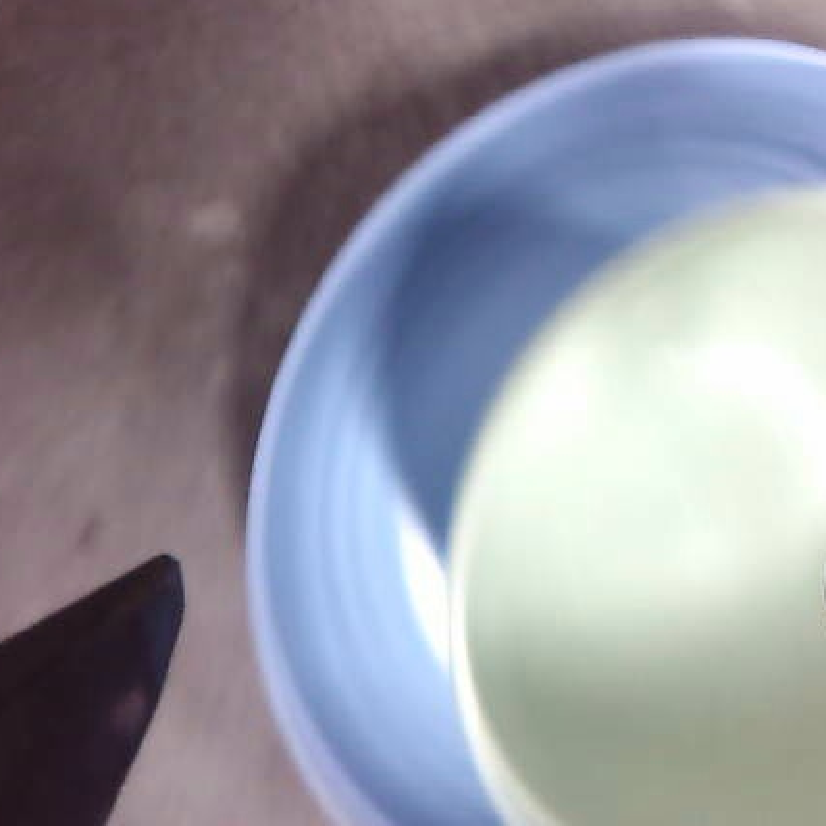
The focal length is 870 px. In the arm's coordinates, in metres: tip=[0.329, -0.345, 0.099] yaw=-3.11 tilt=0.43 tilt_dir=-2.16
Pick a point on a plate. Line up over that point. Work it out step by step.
Plate: pixel (361, 478)
Where the gripper would land: (473, 535)
Offset right in the picture ≈ -0.016 m
Offset up in the picture ≈ 0.006 m
Picture right, in the arm's axes = (cos(yaw), sin(yaw)) = (cos(-3.11), sin(-3.11)) = (-1.000, -0.032)
Picture up, in the arm's axes = (-sin(yaw), cos(yaw)) = (0.032, -1.000)
Move = offset right × picture right + offset up × picture up = -0.016 × (-1.000, -0.032) + 0.006 × (0.032, -1.000) = (0.016, -0.005) m
Goal = tip + move = (0.329, -0.345) + (0.016, -0.005) = (0.345, -0.350) m
Distance to move = √(0.016² + (-0.005)²) = 0.017 m
Lined up before moving (within 0.02 m)? 0.017 < 0.02, so yes
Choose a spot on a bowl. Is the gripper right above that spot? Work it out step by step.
Bowl: pixel (763, 518)
Where the gripper would land: (473, 535)
Offset right in the picture ≈ 0.081 m
Offset up in the picture ≈ -0.009 m
Picture right, in the arm's axes = (cos(yaw), sin(yaw)) = (cos(-3.11), sin(-3.11)) = (-1.000, -0.032)
Picture up, in the arm's axes = (-sin(yaw), cos(yaw)) = (0.032, -1.000)
Move = offset right × picture right + offset up × picture up = 0.081 × (-1.000, -0.032) + (-0.009) × (0.032, -1.000) = (-0.081, 0.006) m
Goal = tip + move = (0.329, -0.345) + (-0.081, 0.006) = (0.248, -0.339) m
Distance to move = √((-0.081)² + 0.006²) = 0.081 m
Lined up (within 0.02 m)? 0.081 ≥ 0.02, so no
